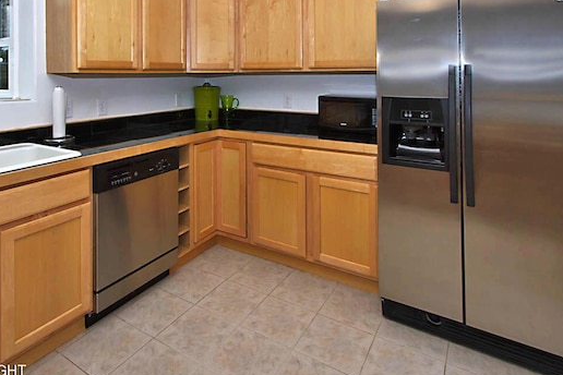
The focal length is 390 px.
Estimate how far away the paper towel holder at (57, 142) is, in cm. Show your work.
Opposite edges: (43, 141), (75, 141)
Real size ≈ 19.3 cm
Apparent size = 75 − 43 = 32 px
Depth = focal length × real size ÷ apparent size = 390 × 19.3 ÷ 32 = 235.2 cm
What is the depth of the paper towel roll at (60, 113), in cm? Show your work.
Opposite edges: (59, 86), (59, 139)
Real size ≈ 32.5 cm
Apparent size = 139 − 86 = 53 px
Depth = focal length × real size ÷ apparent size = 390 × 32.5 ÷ 53 = 239.2 cm
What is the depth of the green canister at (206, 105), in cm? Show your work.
Opposite edges: (206, 82), (206, 123)
Real size ≈ 37.0 cm
Apparent size = 123 − 82 = 41 px
Depth = focal length × real size ÷ apparent size = 390 × 37.0 ÷ 41 = 352.0 cm
